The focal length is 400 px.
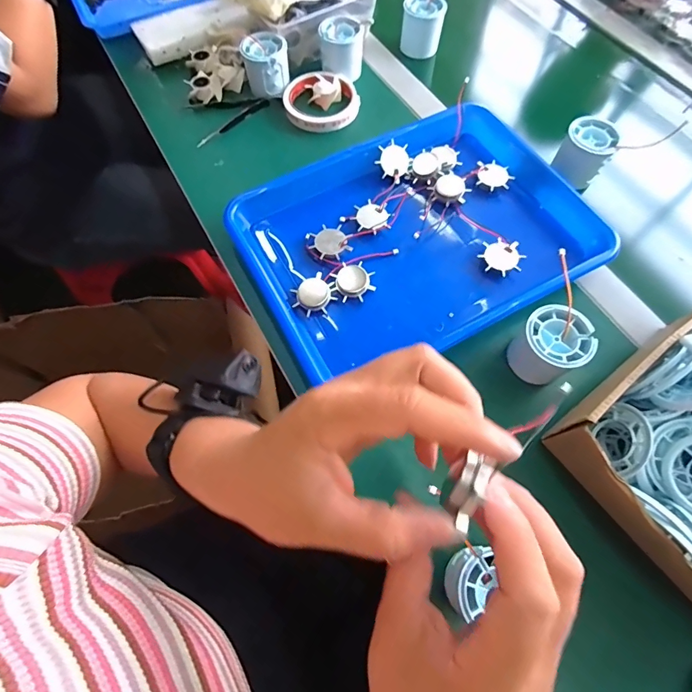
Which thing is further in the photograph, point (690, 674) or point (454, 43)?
point (454, 43)

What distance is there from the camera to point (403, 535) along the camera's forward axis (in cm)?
16.0

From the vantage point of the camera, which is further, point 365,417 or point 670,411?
point 670,411

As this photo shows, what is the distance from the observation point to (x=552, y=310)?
334mm

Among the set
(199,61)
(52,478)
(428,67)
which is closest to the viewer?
(52,478)

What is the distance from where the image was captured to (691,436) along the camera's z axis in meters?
0.274

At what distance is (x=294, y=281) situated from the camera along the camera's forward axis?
15.42 inches

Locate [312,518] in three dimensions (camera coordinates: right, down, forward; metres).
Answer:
(-0.014, 0.075, 0.172)

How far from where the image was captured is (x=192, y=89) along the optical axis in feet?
1.640

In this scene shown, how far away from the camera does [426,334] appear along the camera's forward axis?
37.3 cm

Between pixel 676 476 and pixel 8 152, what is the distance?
878 mm

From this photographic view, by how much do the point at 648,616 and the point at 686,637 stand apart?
0.022 m

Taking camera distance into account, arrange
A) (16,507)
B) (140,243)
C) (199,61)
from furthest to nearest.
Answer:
(140,243) > (199,61) > (16,507)

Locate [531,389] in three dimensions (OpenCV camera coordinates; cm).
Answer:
(17.4, 4.1, 37.2)

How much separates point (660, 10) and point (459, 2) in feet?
4.918

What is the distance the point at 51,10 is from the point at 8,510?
0.620 metres

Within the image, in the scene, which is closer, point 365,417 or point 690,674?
point 365,417

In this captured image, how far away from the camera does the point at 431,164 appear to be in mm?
442

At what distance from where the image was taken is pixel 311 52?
525mm

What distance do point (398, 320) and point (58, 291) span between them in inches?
47.82

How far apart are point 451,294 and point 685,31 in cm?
55.3

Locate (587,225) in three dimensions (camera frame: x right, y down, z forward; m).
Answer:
(0.249, -0.123, 0.409)

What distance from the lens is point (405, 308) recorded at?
1.259 feet
